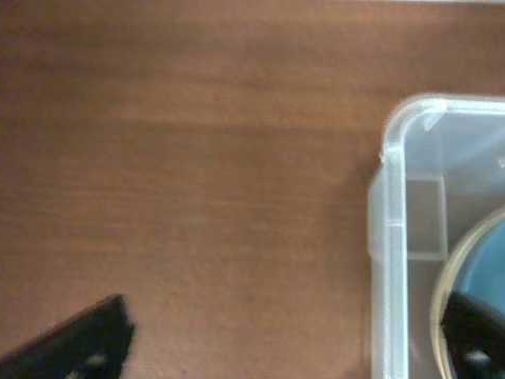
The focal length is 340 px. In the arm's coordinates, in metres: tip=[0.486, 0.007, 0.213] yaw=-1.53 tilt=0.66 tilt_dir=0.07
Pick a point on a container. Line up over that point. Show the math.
Container: at (482, 153)
Going straight down, the gripper lands at: (293, 277)
Offset right in the image ≈ 0.144 m
Offset up in the image ≈ 0.097 m
Image right, in the arm's axes = (cos(yaw), sin(yaw)) = (cos(-1.53), sin(-1.53)) = (0.041, -0.999)
Image up, in the arm's axes = (-sin(yaw), cos(yaw)) = (0.999, 0.041)
Move = offset right × image right + offset up × image up = 0.144 × (0.041, -0.999) + 0.097 × (0.999, 0.041) = (0.103, -0.140) m
New position = tip + move = (0.486, 0.007) + (0.103, -0.140) = (0.589, -0.133) m
Distance to move = √(0.103² + (-0.140)²) = 0.174 m
Already lined up (within 0.02 m)? 0.174 ≥ 0.02, so no
